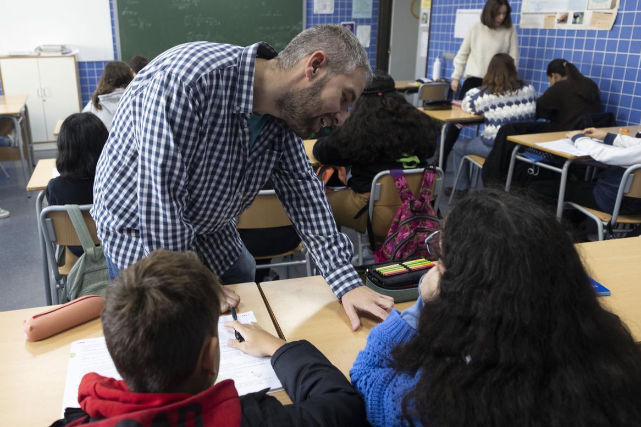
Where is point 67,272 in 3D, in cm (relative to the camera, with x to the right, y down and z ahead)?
(-119, 28, 246)

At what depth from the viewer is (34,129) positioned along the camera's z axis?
6.12 metres

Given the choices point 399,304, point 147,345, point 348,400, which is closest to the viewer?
point 147,345

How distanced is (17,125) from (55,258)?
10.0 ft

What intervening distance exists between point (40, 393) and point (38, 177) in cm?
221

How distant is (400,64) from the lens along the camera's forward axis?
7775 millimetres

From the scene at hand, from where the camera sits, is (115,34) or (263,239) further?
(115,34)

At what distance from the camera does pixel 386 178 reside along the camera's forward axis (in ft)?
8.72

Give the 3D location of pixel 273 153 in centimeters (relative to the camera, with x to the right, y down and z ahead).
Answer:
(-13, -17, 144)

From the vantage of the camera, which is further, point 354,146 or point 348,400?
point 354,146

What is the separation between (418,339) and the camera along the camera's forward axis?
94cm

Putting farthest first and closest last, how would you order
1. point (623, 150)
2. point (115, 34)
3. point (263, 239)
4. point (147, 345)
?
point (115, 34), point (623, 150), point (263, 239), point (147, 345)

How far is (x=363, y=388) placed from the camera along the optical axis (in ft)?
3.42

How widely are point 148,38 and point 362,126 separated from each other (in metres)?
4.55

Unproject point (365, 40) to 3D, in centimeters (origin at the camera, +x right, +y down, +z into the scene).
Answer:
(66, -250, 756)

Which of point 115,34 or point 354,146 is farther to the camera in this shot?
point 115,34

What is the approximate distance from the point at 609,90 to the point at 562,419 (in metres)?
4.38

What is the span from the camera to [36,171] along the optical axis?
3.09m

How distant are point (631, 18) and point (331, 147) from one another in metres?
2.94

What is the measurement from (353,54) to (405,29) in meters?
6.90

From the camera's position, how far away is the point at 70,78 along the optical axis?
6.04m

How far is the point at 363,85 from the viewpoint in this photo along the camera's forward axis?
131 centimetres

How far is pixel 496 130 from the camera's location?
14.4 feet
